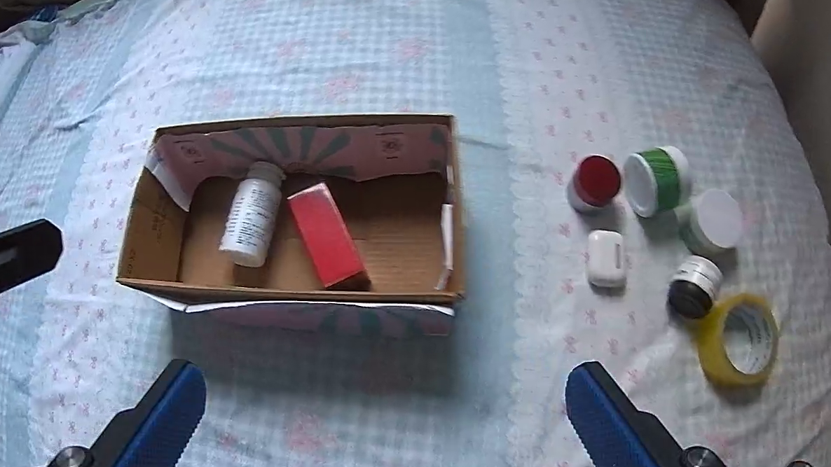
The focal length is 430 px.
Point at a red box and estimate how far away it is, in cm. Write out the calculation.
Position in the image: (336, 259)
Edges: (307, 251), (348, 233)
Size in the image = √((348 − 307)² + (251 − 233)²) = 45 px
Physical size ≈ 4.1 cm
Depth = focal length × physical size ÷ size in the image = 430 × 4.1 ÷ 45 = 39.2 cm
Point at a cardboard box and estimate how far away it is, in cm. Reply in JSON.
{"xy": [390, 171], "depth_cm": 43.0}
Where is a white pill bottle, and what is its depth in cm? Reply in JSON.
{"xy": [250, 221], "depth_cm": 39.8}
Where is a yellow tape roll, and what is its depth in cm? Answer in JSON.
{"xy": [737, 338], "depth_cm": 33.1}
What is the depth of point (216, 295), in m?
0.331
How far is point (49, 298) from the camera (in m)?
0.447
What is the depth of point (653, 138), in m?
0.425
